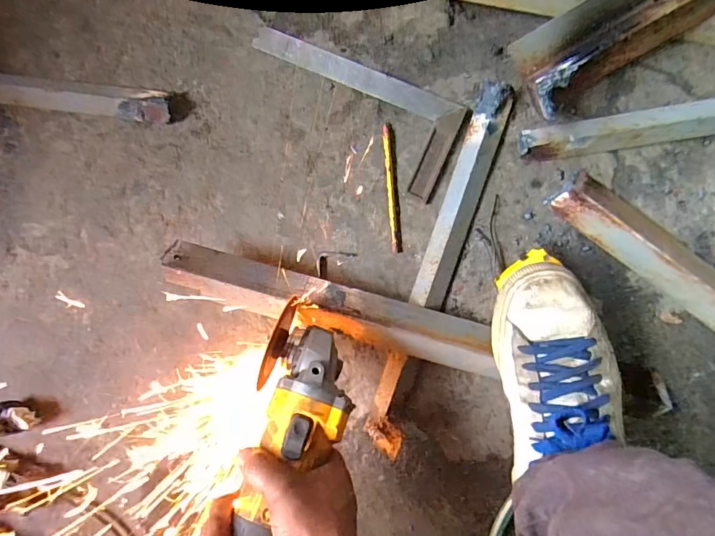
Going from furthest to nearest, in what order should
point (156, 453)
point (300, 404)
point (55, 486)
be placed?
point (156, 453)
point (55, 486)
point (300, 404)

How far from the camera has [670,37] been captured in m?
0.471

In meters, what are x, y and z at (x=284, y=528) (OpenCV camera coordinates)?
(-0.052, 0.186, 0.330)

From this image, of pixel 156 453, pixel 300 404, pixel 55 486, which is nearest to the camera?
pixel 300 404

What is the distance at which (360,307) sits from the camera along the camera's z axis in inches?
18.89

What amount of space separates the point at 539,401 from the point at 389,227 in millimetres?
231

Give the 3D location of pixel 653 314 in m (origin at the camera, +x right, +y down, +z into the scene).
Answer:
(0.320, 0.050, 0.498)

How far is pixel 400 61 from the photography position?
51.1 centimetres

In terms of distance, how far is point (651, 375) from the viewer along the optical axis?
1.632 ft

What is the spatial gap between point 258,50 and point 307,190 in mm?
168

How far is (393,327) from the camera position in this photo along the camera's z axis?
1.555ft

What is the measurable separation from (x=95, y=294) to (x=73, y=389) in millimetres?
121

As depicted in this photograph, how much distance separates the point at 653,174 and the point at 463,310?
25.1 cm

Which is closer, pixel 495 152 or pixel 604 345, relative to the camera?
pixel 604 345

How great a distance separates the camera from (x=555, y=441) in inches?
15.55

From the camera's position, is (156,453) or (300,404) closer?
(300,404)

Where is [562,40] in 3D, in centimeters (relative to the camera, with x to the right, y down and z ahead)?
(20.4, -22.6, 45.8)

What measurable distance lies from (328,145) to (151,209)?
0.711 feet

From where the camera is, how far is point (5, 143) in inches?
21.67

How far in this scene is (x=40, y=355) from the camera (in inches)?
22.24

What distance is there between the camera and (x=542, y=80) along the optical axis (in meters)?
0.441

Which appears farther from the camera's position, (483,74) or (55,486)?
(483,74)

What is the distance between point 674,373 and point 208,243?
0.534 metres
